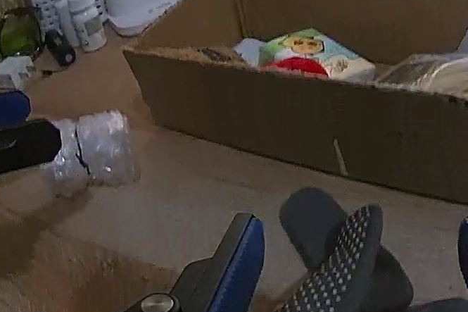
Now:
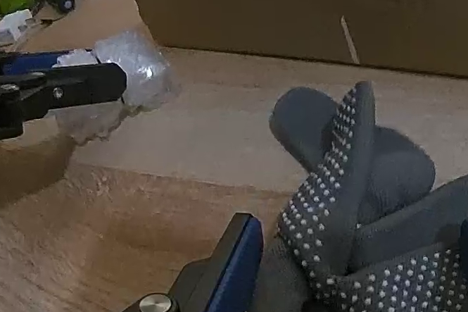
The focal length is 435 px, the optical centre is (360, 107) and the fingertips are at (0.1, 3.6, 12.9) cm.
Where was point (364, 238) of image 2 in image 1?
out of view
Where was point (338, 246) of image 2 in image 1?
out of view
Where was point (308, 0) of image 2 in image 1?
[305, 121]
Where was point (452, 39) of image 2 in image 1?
[433, 170]
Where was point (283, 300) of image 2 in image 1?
out of view
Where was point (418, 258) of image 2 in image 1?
out of view
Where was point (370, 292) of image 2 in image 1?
out of view
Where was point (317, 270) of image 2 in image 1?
out of view
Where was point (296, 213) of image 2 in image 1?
[299, 311]
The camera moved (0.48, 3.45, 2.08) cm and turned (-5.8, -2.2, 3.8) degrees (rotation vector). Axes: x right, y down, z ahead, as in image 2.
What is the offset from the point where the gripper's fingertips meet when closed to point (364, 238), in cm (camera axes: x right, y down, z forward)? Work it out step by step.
Same point in image 1: out of view, so can't triangulate
Estimated depth ≈ 12.4 cm
Right of the camera = (x - centre x) × depth / focal length = (364 - 360) × 12.4 / 435 = 0.1 cm
Down from the camera = (y - centre y) × depth / focal length = (238 - 107) × 12.4 / 435 = 3.7 cm
From the fingertips = (right, down, depth) - fingertips = (0.1, 3.7, 12.4) - (0.1, 3.6, 12.9) = (0.0, 0.1, -0.5) cm
Between the fingers? yes
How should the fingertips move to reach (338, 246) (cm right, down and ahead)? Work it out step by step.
Same point in image 1: out of view, so can't triangulate
Estimated depth ≈ 12.0 cm
Right of the camera ≈ -0.6 cm
Down from the camera ≈ 4.0 cm
From the fingertips = (right, down, depth) - fingertips = (-0.6, 4.0, 12.0) - (0.1, 3.6, 12.9) = (-0.7, 0.4, -0.9) cm
Between the fingers? yes
